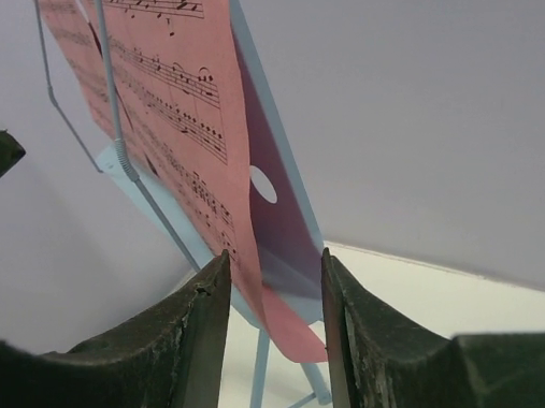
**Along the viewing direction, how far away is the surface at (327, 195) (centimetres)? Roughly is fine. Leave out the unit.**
82

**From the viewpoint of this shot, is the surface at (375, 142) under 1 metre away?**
Yep

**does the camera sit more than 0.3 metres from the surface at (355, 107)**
Yep

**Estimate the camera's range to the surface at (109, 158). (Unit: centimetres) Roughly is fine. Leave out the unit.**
46

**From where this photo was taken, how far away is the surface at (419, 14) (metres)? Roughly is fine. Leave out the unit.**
0.50

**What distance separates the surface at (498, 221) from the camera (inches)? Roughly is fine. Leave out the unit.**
25

